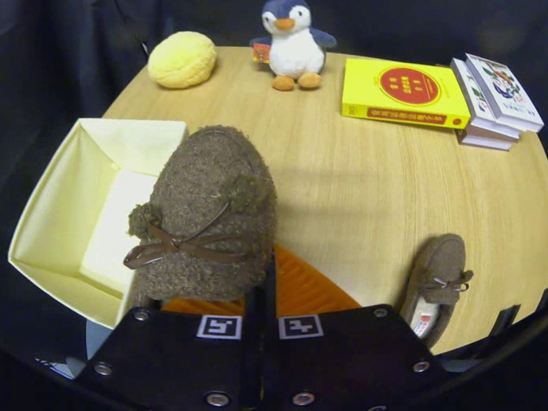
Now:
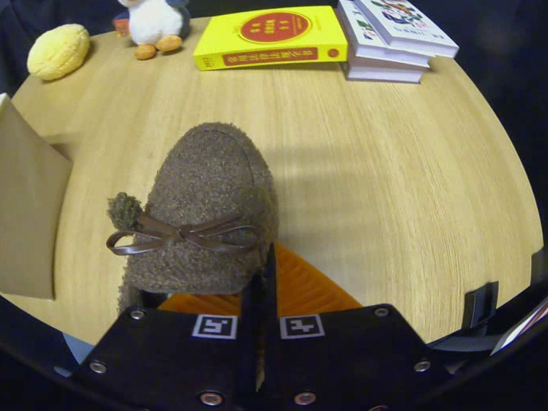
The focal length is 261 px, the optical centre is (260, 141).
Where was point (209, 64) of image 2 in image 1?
[353, 112]
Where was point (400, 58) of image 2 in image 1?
[501, 130]
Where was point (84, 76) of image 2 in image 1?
[213, 92]
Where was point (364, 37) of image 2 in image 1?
[479, 108]
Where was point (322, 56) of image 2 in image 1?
[448, 122]
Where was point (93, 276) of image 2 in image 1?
hidden
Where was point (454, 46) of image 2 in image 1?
[540, 123]
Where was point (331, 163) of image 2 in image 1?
[446, 216]
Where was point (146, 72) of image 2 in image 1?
[286, 104]
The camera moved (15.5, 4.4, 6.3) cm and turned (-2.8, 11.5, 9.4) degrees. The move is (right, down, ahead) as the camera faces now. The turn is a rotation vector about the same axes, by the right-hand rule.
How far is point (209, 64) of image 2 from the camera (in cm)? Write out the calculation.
In image 1: (353, 112)
Lens distortion: too large to triangulate
Depth: about 43.1 cm
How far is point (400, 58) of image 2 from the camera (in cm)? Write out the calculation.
In image 1: (501, 130)
Lens distortion: too large to triangulate
Depth: about 39.6 cm
